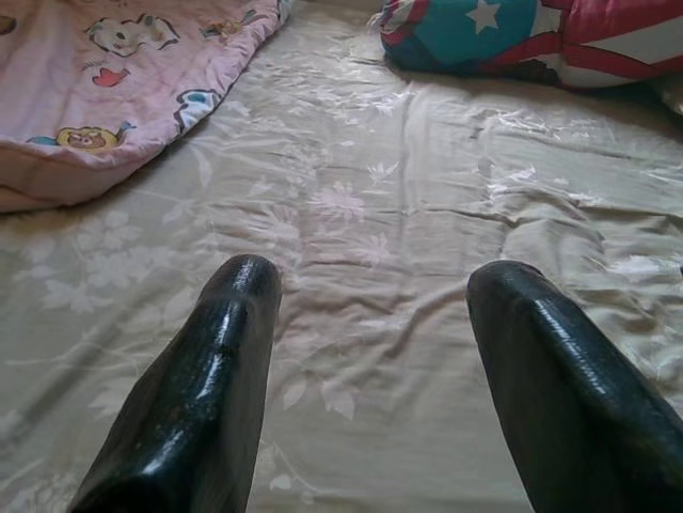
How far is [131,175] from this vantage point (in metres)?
0.579

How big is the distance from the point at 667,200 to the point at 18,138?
38.56 inches

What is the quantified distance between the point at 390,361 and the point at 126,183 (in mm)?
413

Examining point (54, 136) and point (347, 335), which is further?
point (54, 136)

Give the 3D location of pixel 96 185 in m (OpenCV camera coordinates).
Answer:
(-0.297, -0.086, 0.520)

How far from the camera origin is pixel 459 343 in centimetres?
44.7

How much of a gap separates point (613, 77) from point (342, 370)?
0.896 m

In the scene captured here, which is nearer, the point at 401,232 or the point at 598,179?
the point at 401,232

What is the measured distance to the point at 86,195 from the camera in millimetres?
520

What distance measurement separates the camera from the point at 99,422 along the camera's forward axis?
1.148 ft

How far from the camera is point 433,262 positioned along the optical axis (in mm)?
533

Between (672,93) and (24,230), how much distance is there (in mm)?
1134

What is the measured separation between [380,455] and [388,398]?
2.11 inches

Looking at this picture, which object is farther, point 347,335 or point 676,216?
point 676,216

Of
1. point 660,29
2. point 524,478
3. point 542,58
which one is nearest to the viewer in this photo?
point 524,478

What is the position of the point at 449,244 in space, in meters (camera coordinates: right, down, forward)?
(0.142, -0.015, 0.562)

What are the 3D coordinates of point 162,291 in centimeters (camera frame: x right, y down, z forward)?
(-18.8, 3.7, 45.2)

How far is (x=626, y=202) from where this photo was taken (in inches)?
26.63

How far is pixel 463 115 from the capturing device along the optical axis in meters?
0.828

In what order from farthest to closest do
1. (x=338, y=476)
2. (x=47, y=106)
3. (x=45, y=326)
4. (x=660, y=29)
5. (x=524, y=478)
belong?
(x=660, y=29)
(x=47, y=106)
(x=45, y=326)
(x=338, y=476)
(x=524, y=478)

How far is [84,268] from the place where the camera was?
45.9 cm

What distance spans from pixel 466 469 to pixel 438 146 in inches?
21.12

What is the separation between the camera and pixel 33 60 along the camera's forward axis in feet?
2.382
